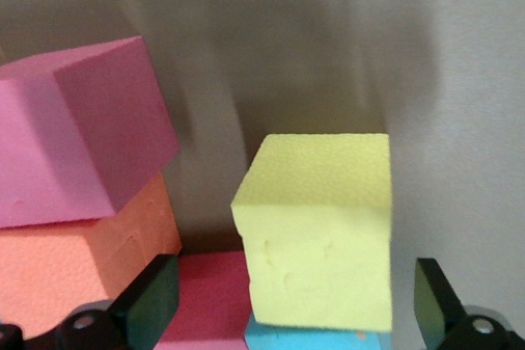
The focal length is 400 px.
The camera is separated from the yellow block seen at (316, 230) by 14.5 cm.
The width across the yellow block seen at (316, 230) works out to 5.6 cm.
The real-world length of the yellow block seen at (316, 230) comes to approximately 8.3 cm.
